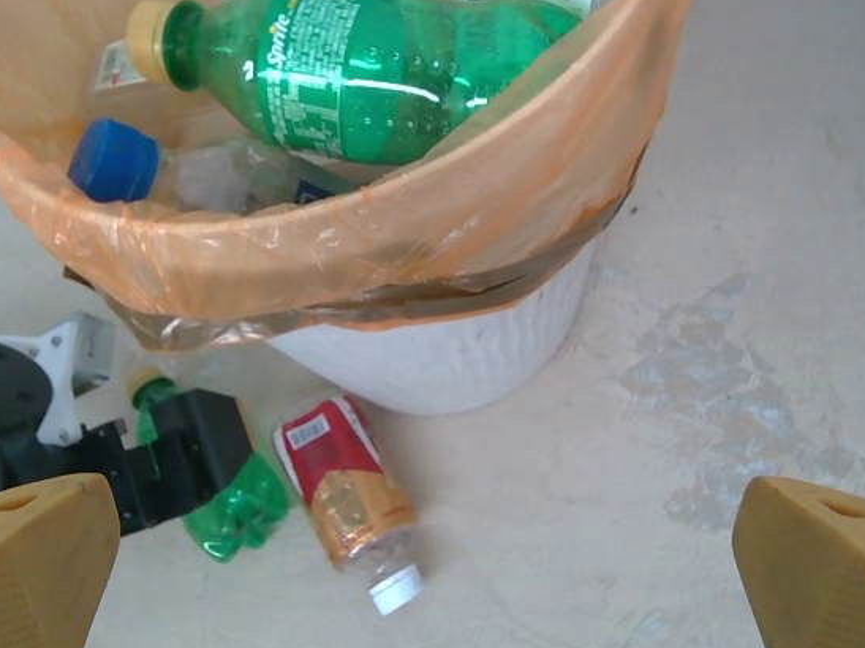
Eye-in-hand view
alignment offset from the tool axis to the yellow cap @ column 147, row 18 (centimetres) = left: 10.0, up: 5.7
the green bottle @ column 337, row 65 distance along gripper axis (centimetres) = 13.1
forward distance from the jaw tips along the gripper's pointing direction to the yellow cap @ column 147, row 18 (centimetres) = 17.0
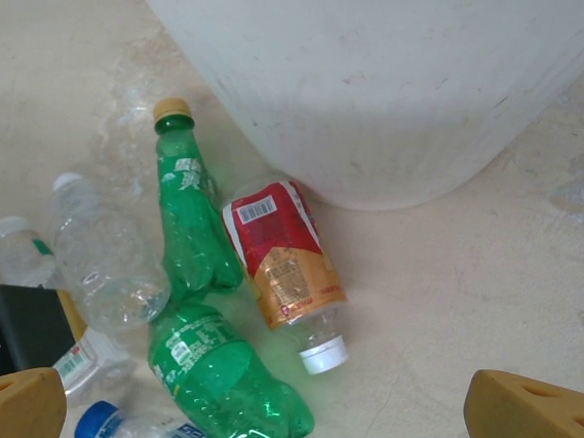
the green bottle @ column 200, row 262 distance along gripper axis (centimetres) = 16.2
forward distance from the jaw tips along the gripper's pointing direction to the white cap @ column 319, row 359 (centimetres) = 13.0
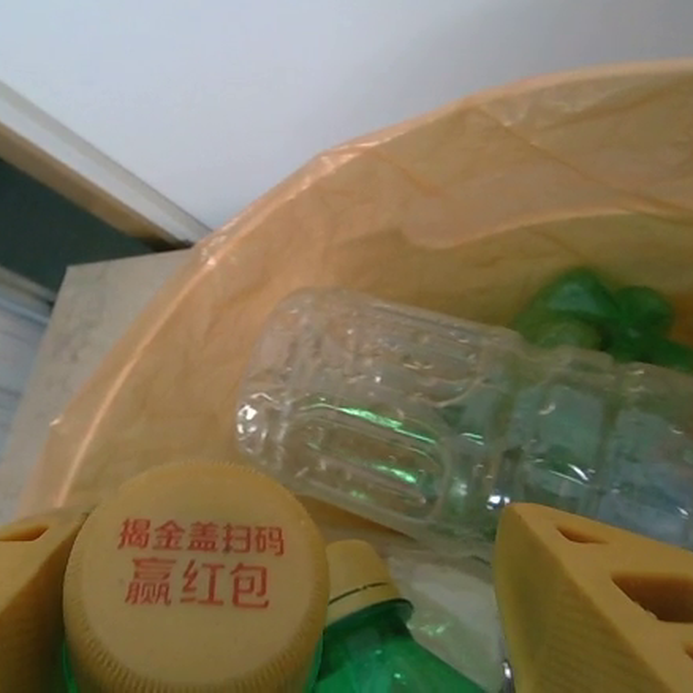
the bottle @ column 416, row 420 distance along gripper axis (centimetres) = 5.4
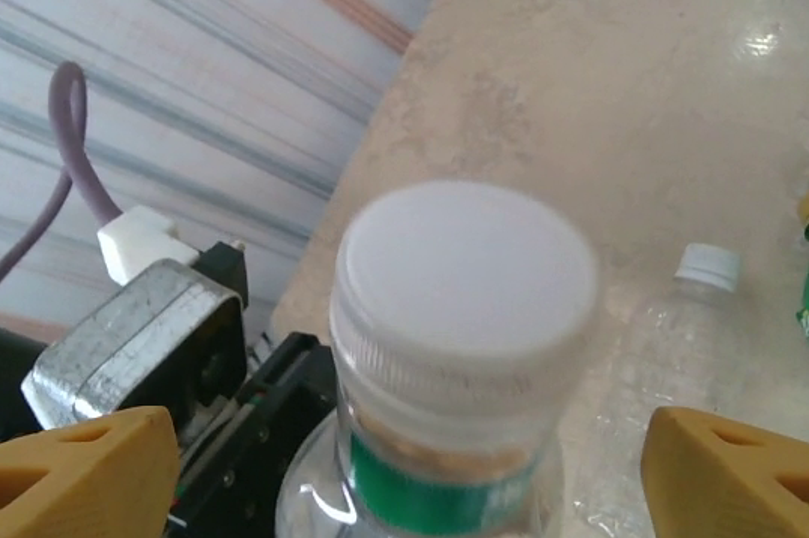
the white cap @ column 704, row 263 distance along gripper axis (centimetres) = 23.2
